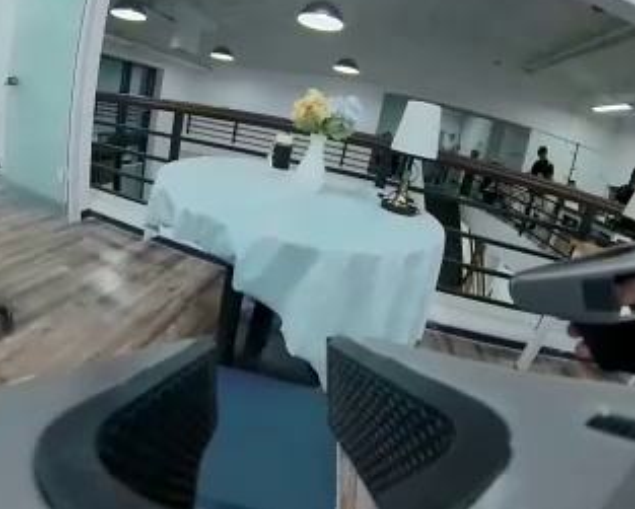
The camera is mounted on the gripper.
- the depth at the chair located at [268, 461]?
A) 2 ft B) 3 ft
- A
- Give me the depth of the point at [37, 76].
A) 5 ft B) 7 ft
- A
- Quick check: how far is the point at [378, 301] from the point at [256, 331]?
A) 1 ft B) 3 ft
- B
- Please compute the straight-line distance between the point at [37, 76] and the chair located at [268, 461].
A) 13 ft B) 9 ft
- B
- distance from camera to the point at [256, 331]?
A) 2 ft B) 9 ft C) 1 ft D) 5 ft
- D
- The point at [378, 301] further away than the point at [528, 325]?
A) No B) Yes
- A
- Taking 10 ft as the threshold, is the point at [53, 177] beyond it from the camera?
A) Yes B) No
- B
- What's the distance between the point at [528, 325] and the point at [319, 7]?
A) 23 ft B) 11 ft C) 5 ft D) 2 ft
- B
